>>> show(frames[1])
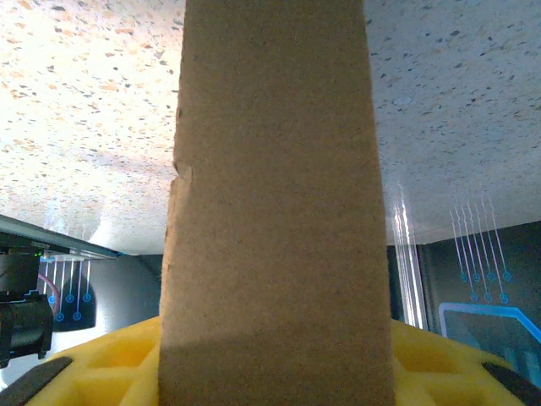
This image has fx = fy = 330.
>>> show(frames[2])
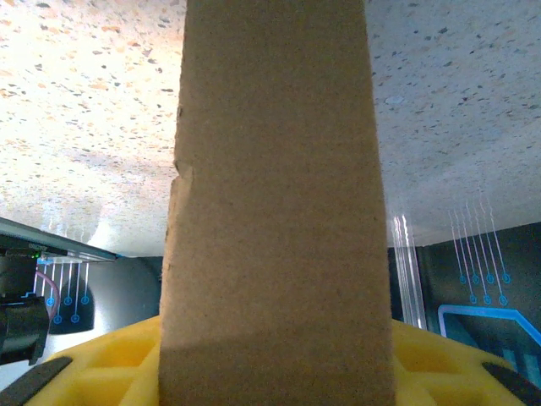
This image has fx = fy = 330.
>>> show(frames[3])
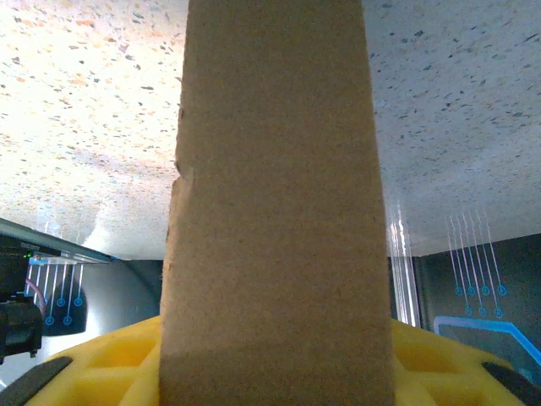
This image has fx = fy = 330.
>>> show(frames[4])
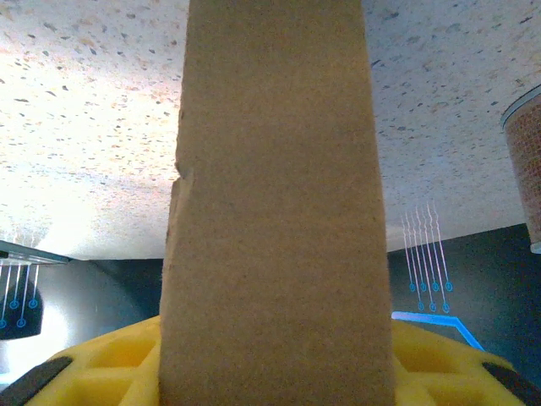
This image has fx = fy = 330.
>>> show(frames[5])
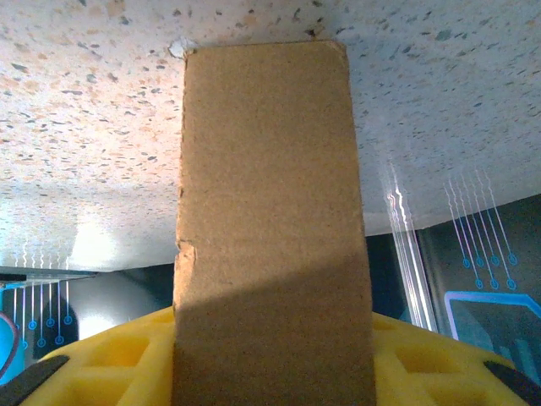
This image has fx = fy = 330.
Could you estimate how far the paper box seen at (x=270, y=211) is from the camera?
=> 6.9 centimetres
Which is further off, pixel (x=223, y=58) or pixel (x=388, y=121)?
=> pixel (x=388, y=121)
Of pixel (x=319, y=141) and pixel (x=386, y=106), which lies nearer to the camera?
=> pixel (x=319, y=141)
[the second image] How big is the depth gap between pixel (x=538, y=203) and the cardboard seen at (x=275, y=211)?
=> 31.4 centimetres
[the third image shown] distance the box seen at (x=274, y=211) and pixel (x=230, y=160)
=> 1.3 centimetres
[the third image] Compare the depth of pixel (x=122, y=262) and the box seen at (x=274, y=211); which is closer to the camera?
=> the box seen at (x=274, y=211)
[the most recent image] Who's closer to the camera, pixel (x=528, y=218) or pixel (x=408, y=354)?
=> pixel (x=408, y=354)
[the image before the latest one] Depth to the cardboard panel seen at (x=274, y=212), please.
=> 5.8 centimetres
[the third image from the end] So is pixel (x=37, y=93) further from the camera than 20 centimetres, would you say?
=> no
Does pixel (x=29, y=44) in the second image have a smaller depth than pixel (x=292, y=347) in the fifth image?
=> no
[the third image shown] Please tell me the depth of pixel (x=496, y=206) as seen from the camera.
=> 32.9 centimetres
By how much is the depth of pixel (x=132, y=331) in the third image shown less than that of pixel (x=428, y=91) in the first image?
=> 6.2 centimetres
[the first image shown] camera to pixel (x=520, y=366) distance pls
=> 56.0 centimetres
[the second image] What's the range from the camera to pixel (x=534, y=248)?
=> 52.7 centimetres
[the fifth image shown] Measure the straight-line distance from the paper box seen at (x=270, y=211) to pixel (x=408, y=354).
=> 4.0 centimetres
